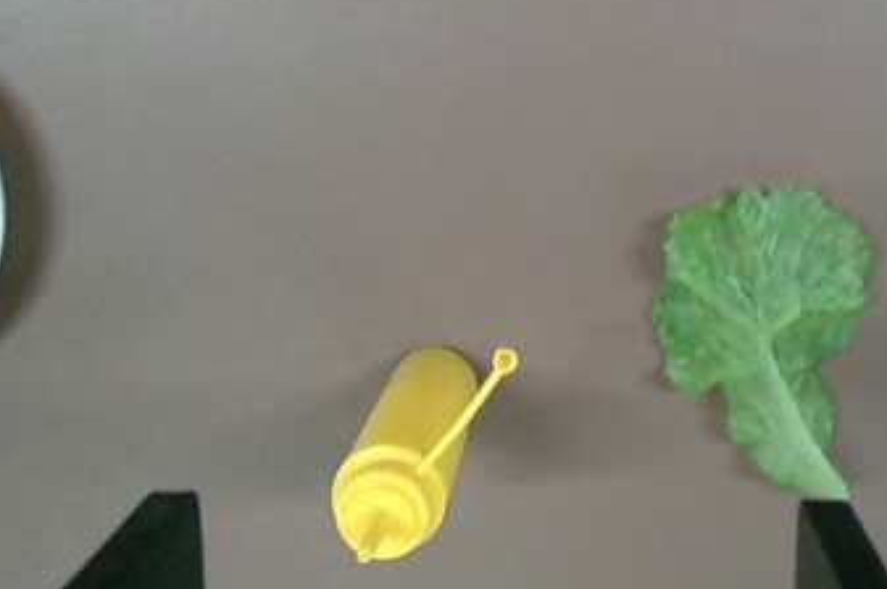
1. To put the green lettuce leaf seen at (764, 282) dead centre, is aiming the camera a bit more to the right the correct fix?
Yes.
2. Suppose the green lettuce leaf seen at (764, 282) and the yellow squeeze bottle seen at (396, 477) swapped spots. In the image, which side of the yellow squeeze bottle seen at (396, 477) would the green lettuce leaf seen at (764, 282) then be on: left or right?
Left.
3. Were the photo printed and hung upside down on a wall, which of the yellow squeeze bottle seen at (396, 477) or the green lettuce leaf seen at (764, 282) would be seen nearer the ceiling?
The yellow squeeze bottle.
